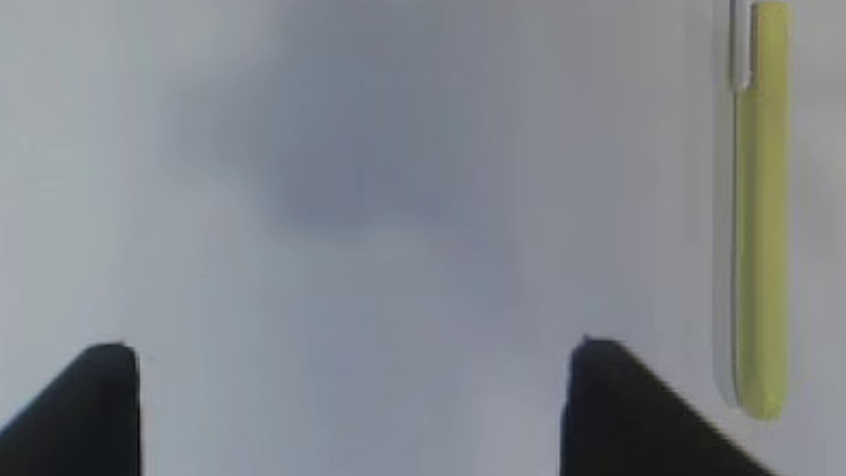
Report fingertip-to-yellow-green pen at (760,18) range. About 230 millimetres.
